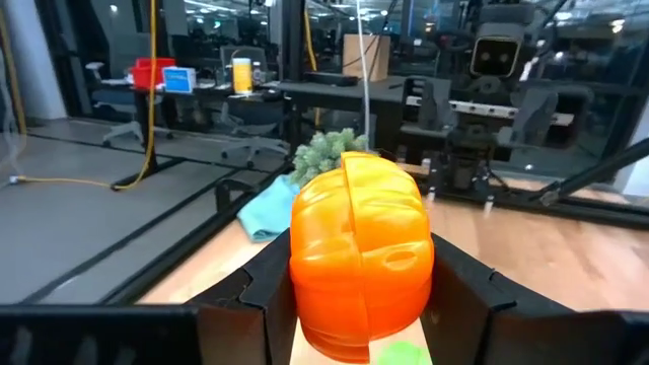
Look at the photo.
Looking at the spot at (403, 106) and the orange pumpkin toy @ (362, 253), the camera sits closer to the orange pumpkin toy @ (362, 253).
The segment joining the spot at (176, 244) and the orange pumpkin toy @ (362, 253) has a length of 0.418 m.
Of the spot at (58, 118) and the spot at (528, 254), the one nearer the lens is the spot at (528, 254).
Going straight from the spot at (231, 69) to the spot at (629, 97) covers 3.285 m.
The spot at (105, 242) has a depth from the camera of 1.882 m.
